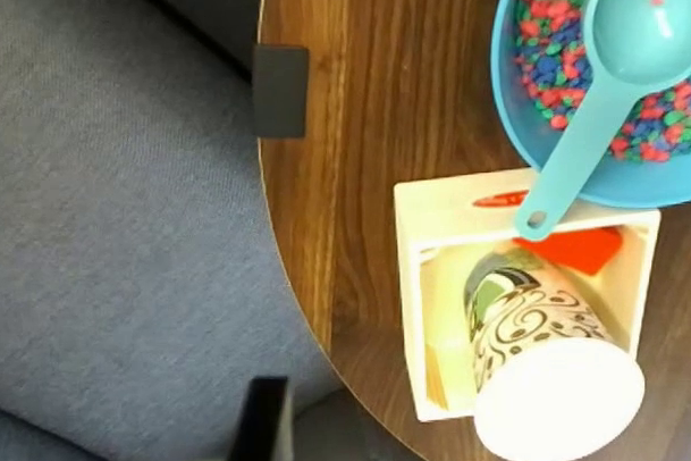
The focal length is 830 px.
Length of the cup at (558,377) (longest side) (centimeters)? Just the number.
12.1
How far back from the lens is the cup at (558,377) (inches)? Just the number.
16.6
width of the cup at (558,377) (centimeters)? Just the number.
8.1
